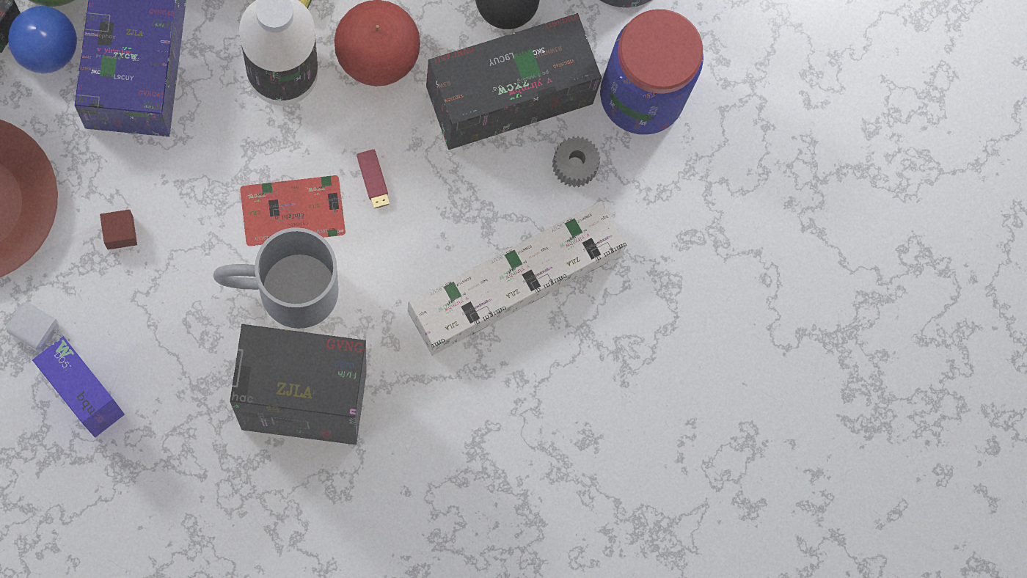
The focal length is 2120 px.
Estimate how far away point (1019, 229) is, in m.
1.872
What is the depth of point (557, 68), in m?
1.795
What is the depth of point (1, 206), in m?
1.812
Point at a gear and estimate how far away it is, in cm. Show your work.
Pixel: (579, 152)
Edge pixels: (566, 184), (586, 138)
Apparent size = √((586 − 566)² + (184 − 138)²) = 50 px
Physical size ≈ 4.4 cm
Distance = focal length × physical size / apparent size = 2120 × 4.4 / 50 = 186.6 cm
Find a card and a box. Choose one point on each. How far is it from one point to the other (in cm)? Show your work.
Card: at (292, 207), depth ≈ 183.2 cm
Box: at (516, 278), depth ≈ 179.2 cm
Difference across the image ≈ 20.4 cm
Depth difference = 183.2 − 179.2 = 4.0 cm
Distance = √(difference across the image² + depth difference²) = √(20.4² + 4.0²) = 20.8 cm
